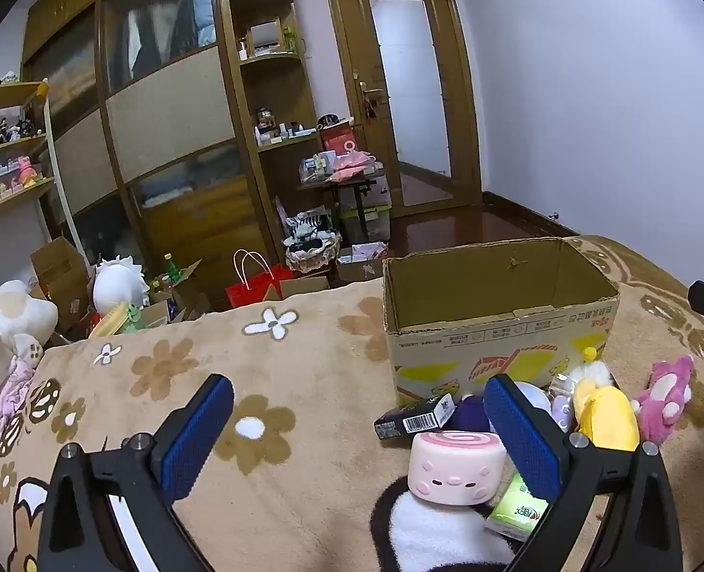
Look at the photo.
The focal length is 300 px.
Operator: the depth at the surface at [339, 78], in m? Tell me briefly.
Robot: Along the camera's viewing axis, the surface at [339, 78] is 1.566 m out.
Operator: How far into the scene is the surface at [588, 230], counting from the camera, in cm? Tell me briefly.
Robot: The surface at [588, 230] has a depth from the camera of 119.3 cm.
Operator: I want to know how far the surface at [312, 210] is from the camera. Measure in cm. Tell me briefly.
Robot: The estimated depth of the surface at [312, 210] from the camera is 157.9 cm.
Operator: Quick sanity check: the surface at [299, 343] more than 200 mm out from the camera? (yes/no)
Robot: yes
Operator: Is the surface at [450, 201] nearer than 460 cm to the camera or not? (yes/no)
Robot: yes
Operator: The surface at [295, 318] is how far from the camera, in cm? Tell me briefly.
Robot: The distance between the lens and the surface at [295, 318] is 48.5 cm.
